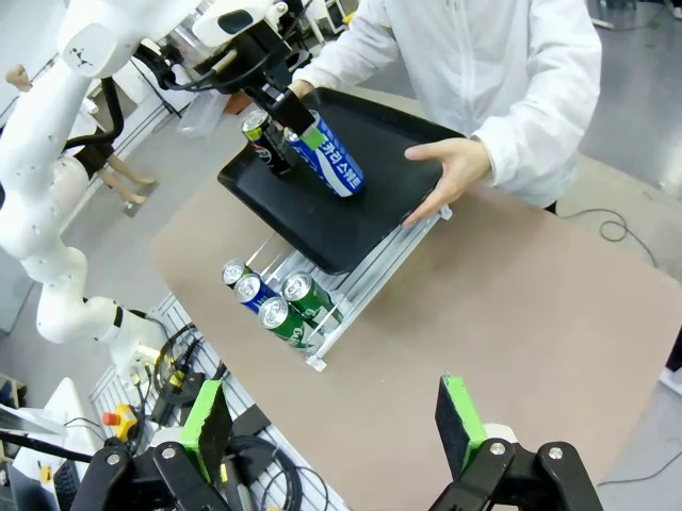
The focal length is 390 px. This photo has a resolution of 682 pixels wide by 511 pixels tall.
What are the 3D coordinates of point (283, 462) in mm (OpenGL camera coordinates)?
(-92, -352, -638)

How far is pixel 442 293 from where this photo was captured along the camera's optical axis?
2.129 ft

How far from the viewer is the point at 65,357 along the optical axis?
2.35 meters

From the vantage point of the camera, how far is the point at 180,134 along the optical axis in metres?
3.48

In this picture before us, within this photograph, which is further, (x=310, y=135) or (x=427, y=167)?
(x=427, y=167)

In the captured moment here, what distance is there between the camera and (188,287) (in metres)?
1.01

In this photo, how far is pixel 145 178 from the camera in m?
3.06

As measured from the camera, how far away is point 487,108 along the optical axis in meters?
0.60

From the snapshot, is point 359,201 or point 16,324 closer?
point 359,201

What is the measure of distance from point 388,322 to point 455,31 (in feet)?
1.68

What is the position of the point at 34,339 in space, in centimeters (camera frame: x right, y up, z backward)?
(-286.7, -68.1, -288.0)

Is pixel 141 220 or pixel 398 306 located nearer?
pixel 398 306

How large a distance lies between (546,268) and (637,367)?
221 mm

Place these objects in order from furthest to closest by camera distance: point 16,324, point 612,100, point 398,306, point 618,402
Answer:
point 16,324 > point 612,100 > point 398,306 > point 618,402

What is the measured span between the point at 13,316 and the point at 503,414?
476.0 centimetres

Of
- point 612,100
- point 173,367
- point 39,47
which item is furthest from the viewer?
point 39,47

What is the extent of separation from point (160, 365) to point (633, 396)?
0.96m

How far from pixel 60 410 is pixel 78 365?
156.9 centimetres

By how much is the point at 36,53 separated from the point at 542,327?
448.3cm

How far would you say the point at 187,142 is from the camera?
3301mm

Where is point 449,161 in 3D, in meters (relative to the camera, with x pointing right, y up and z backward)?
(0.145, 0.135, -0.467)

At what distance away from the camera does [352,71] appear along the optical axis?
74.0 centimetres

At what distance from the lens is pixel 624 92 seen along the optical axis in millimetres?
1595
